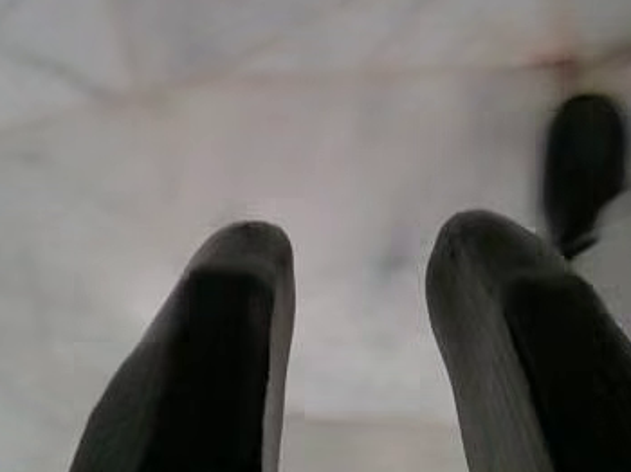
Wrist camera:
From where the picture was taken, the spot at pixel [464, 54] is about 62.4 cm away.
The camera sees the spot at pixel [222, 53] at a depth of 69.2 cm.
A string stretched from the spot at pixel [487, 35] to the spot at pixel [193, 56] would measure 27.8 cm.
